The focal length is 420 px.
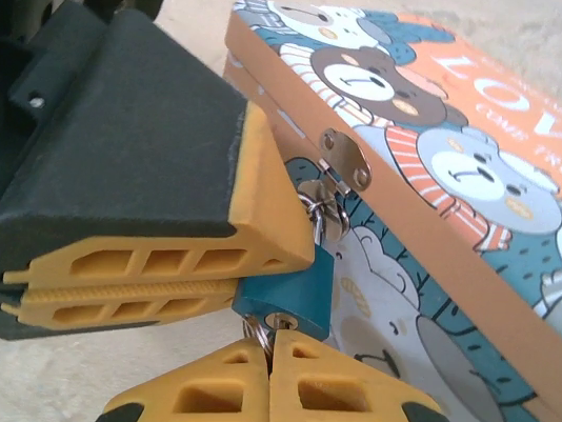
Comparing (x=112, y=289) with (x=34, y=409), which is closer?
(x=112, y=289)

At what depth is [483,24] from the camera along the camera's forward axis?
0.36 metres

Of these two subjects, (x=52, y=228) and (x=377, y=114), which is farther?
(x=377, y=114)

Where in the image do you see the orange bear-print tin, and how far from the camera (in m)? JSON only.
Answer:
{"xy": [463, 114], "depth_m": 0.143}

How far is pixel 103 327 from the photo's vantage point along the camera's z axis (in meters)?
0.10

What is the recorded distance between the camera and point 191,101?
0.08m

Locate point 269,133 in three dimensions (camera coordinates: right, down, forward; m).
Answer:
(-0.003, -0.018, 0.097)

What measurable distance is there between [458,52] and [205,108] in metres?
0.15

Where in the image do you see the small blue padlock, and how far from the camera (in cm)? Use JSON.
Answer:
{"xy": [287, 284], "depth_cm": 9.9}

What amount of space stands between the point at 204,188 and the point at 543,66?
34.5 centimetres

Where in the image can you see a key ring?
(257, 329)

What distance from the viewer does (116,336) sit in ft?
0.61

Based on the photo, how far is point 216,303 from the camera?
0.347 feet

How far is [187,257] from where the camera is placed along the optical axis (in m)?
0.08

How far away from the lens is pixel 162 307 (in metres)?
0.10

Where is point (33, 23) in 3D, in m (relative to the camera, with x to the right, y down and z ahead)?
(-0.051, -0.039, 0.083)

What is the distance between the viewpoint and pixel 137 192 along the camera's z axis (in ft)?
0.22

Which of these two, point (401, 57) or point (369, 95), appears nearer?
point (369, 95)

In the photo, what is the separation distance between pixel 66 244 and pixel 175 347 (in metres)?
0.13

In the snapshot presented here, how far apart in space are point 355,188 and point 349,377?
2.39 inches
